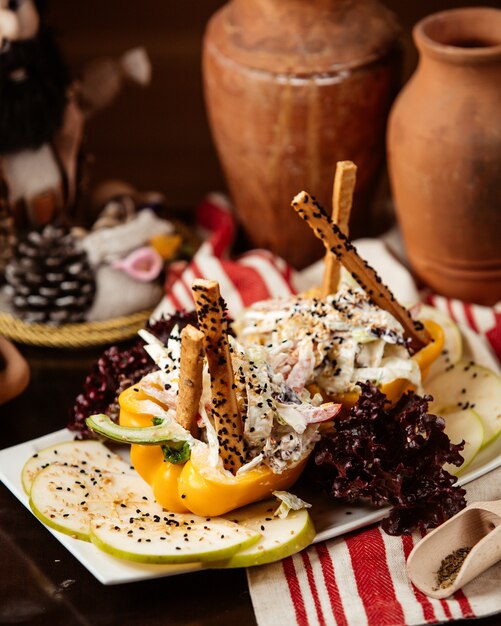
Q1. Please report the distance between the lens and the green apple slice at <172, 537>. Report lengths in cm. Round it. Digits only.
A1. 71

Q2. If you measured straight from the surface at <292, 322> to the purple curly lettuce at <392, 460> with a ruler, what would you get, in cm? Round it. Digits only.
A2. 9

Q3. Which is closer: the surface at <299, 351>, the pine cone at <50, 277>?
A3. surface at <299, 351>

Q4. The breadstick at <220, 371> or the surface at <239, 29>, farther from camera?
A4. surface at <239, 29>

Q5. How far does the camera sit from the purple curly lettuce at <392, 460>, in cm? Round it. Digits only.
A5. 74

